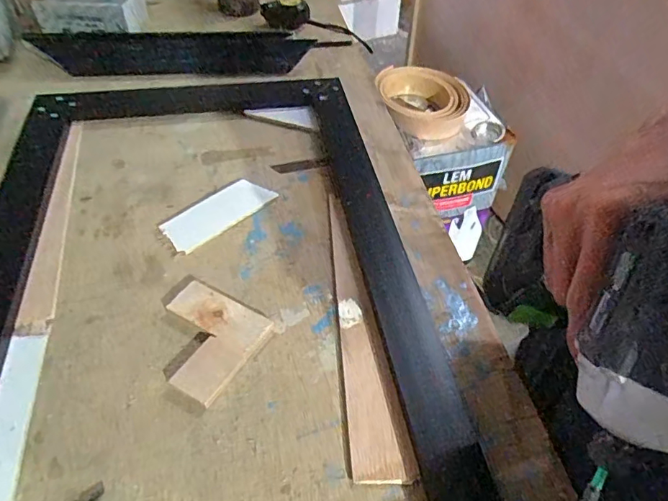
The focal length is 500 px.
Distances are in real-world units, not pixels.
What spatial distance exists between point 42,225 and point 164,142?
0.174m

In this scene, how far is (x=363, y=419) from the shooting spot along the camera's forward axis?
38.8 centimetres

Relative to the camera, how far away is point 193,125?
2.151ft

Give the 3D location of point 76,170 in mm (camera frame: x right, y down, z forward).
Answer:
(-291, -90, 580)

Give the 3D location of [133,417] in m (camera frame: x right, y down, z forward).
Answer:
(-0.154, 0.129, 0.391)

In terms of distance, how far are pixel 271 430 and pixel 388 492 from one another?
9.8 centimetres

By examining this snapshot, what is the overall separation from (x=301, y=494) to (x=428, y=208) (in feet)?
1.059

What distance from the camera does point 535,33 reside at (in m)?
1.401

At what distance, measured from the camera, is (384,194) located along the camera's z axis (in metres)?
0.567

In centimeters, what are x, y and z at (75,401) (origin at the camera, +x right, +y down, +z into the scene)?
(-20.2, 11.8, 39.9)

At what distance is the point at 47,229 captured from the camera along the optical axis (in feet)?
1.738

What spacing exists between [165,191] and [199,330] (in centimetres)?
19.7

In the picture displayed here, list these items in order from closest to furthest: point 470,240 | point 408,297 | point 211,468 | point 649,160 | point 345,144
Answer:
point 649,160, point 211,468, point 408,297, point 345,144, point 470,240

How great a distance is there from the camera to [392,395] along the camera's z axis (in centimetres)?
40.0

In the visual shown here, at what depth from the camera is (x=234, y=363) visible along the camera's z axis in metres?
0.414

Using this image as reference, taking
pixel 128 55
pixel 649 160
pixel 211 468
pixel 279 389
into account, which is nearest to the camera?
pixel 649 160

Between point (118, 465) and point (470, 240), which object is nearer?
point (118, 465)

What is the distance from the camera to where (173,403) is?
39.9 cm

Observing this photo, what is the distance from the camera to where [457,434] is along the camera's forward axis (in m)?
0.384

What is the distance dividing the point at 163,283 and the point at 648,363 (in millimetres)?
401

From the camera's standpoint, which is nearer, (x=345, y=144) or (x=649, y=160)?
(x=649, y=160)

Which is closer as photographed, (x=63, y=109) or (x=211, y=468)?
(x=211, y=468)

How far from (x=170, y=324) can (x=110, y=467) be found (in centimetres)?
12.6
